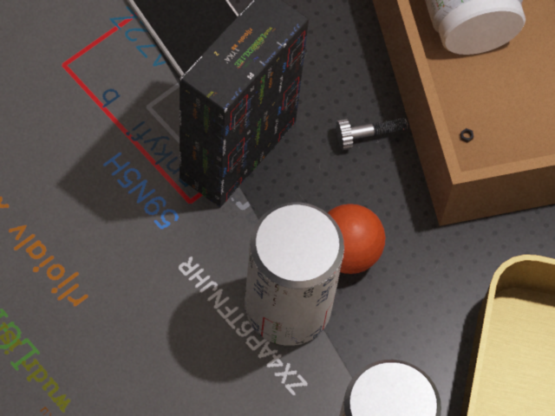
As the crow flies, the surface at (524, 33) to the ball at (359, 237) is 26 centimetres.
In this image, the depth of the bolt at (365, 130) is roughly 139 centimetres.
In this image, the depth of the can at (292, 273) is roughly 122 centimetres.
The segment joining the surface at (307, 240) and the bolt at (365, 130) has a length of 19 centimetres.
